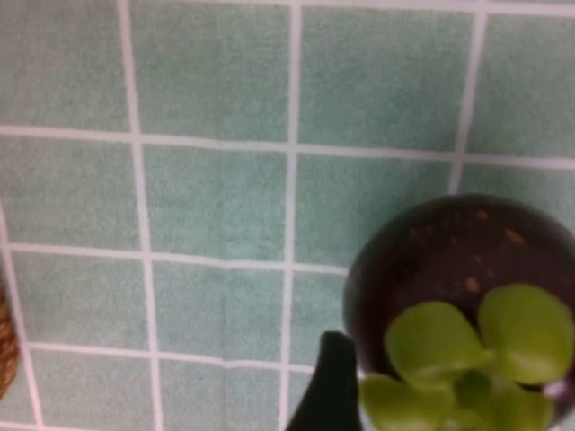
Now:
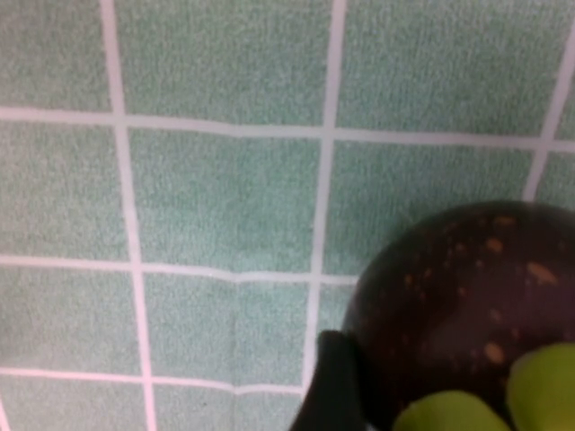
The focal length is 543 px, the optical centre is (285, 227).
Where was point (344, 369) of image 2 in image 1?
on the gripper
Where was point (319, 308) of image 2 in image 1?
[293, 292]
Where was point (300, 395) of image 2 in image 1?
[280, 371]
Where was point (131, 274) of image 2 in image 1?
[142, 262]
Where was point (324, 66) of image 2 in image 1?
[286, 98]
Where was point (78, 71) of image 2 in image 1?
[106, 102]
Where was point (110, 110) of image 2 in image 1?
[129, 131]
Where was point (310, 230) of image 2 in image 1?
[282, 225]
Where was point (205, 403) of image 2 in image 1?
[200, 377]
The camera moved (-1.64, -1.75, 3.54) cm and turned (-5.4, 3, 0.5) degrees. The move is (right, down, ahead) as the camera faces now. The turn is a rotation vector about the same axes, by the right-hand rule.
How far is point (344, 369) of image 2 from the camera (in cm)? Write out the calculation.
In image 1: it moves with the camera, so can't triangulate
Depth by eye ≈ 9.6 cm
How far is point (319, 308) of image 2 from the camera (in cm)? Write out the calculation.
In image 1: (293, 292)
Lens distortion: small
Corrected for the turn = (293, 292) rotated by (5.4, -3, -0.5) degrees = (265, 241)
Shift in y = 241 − 308 = -67 px
Pixels from centre = 241 − 227 = 14 px
Depth = (focal length × move down − pixels from centre × move ahead) ÷ shift = (543 × (-1.75) − 14 × 3.54) ÷ (-67) = (-950.25 − 49.56) ÷ (-67) = -999.81 ÷ (-67) = 14.9 cm
